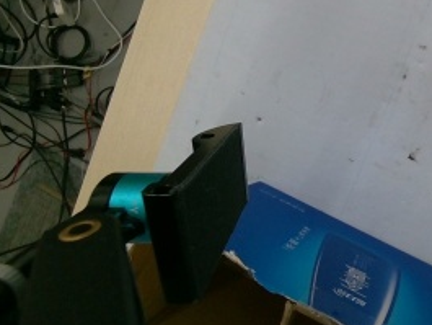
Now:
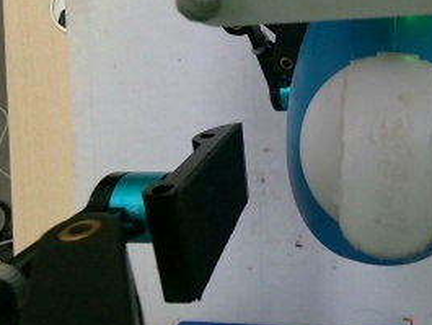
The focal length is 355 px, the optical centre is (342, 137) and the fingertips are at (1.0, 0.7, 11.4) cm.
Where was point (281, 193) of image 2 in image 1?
[417, 97]
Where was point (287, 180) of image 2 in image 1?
[429, 87]
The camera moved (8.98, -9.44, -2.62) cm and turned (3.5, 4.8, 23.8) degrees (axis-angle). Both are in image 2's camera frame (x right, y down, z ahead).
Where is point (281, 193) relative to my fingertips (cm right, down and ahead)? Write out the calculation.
Match in image 1: (417, 97)
Lens distortion: small
With the camera's turn undone = (417, 97) rotated by (-3.5, -4.8, -23.8) degrees = (369, 98)
Disparity in y = 98 - 193 = -95 px
Pixels from centre = 98 - 137 = -39 px
Depth = (focal length * move down - pixels from centre * move ahead) / disparity = (355 * (-9.44) - (-39) * (-2.62)) / (-95) = (-3351.2 - 102.18) / (-95) = -3453.38 / (-95) = 36.4 cm
Right of the camera = (x - centre x) * depth / focal length = (281 - 342) * 36.4 / 355 = -6.3 cm
Down from the camera = (y - centre y) * depth / focal length = (193 - 137) * 36.4 / 355 = 5.7 cm
From the fingertips = (right, down, depth) - fingertips = (-6.3, 5.7, 36.4) - (1.0, 0.7, 11.4) = (-7.3, 5.0, 25.0) cm
Between the fingers? no
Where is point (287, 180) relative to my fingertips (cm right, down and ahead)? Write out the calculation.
Match in image 1: (429, 87)
Lens distortion: small
With the camera's turn undone = (429, 87) rotated by (-3.5, -4.8, -23.8) degrees = (376, 85)
Disparity in y = 85 - 180 = -95 px
Pixels from centre = 85 - 137 = -52 px
Depth = (focal length * move down - pixels from centre * move ahead) / disparity = (355 * (-9.44) - (-52) * (-2.62)) / (-95) = (-3351.2 - 136.24) / (-95) = -3487.44 / (-95) = 36.7 cm
Right of the camera = (x - centre x) * depth / focal length = (287 - 342) * 36.7 / 355 = -5.7 cm
Down from the camera = (y - centre y) * depth / focal length = (180 - 137) * 36.7 / 355 = 4.4 cm
From the fingertips = (right, down, depth) - fingertips = (-5.7, 4.4, 36.7) - (1.0, 0.7, 11.4) = (-6.7, 3.7, 25.3) cm
Between the fingers? no
